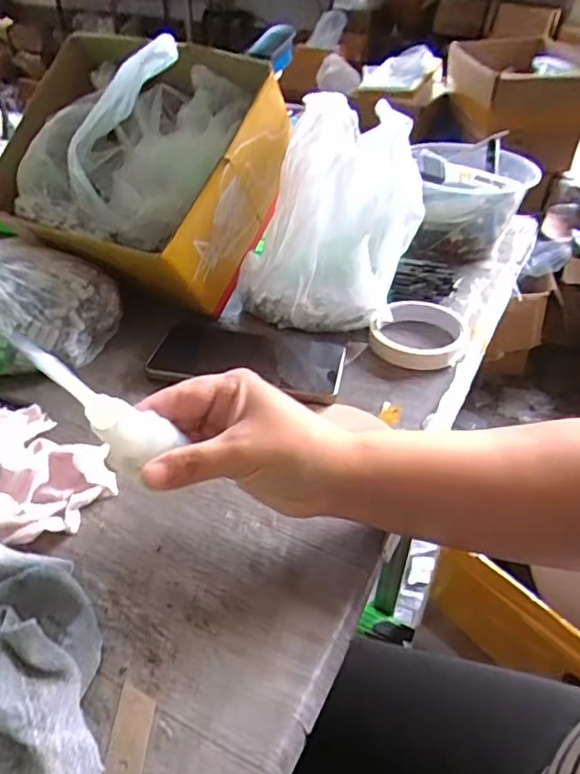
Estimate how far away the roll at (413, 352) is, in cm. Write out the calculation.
Edge pixels: (369, 336), (467, 336)
Physical size: about 9.1 cm
Size in the image = 467 - 369 = 98 px
Focal length: about 580 px
Depth = focal length * physical size / size in the image = 580 * 9.1 / 98 = 53.9 cm
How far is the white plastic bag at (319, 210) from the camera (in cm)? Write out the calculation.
Edge pixels: (385, 99), (301, 329)
Physical size: about 23.3 cm
Size in the image = sqrt((385 - 301)^2 + (329 - 99)^2) = 245 px
Depth = focal length * physical size / size in the image = 580 * 23.3 / 245 = 55.2 cm
